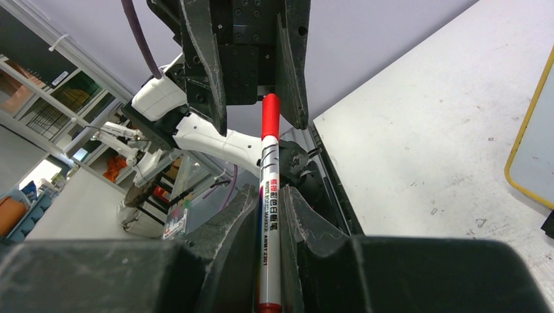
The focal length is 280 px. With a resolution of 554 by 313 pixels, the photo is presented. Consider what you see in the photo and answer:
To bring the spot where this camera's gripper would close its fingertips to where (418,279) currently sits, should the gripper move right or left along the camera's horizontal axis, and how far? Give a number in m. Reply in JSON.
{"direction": "right", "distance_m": 0.018}

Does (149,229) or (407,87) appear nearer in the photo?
(407,87)

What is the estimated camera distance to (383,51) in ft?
2.389

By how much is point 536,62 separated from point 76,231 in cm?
283.3

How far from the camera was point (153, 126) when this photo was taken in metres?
0.531

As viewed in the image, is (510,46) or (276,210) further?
(510,46)

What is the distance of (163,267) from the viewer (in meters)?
0.030

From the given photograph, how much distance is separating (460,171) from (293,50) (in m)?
0.360

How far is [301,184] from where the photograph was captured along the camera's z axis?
1.768 ft

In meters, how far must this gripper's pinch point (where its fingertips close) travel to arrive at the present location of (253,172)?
0.385

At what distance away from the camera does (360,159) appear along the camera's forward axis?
1.896 ft

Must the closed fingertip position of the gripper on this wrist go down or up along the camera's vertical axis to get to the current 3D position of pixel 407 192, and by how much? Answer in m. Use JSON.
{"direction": "down", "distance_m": 0.042}

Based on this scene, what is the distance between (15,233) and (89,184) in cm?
69.8

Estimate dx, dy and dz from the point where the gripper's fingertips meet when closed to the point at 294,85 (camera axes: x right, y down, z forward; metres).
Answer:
(0.016, -0.066, 0.044)

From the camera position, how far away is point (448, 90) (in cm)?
54.2

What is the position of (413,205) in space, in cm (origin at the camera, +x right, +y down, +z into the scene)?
(21.6, 7.8, 43.9)

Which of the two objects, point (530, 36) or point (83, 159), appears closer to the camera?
point (530, 36)

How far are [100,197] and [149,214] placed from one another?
84.1 cm

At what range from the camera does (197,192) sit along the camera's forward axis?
0.964 meters

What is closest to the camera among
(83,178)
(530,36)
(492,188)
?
(492,188)

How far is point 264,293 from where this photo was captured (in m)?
0.098

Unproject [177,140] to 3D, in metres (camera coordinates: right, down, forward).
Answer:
(-0.190, -0.030, 0.553)

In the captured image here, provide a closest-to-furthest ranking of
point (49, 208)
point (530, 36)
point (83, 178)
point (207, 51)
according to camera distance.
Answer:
1. point (207, 51)
2. point (530, 36)
3. point (49, 208)
4. point (83, 178)

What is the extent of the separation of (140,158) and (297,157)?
3.935ft

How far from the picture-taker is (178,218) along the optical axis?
91.0 centimetres

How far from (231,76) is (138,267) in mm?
223

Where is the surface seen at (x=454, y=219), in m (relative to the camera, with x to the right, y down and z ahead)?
(0.248, 0.088, 0.388)
